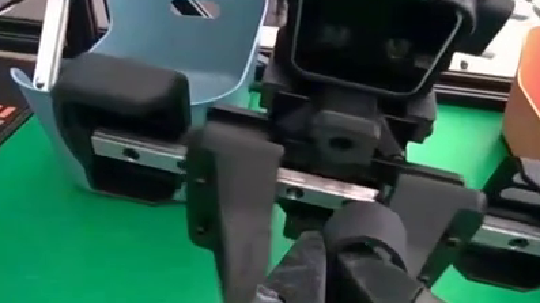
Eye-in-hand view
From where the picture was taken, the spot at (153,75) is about 15 centimetres away.
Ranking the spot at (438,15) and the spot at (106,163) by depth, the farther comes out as the spot at (106,163).
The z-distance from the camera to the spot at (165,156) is 16 centimetres.
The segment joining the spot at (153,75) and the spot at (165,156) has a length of 3 centimetres.
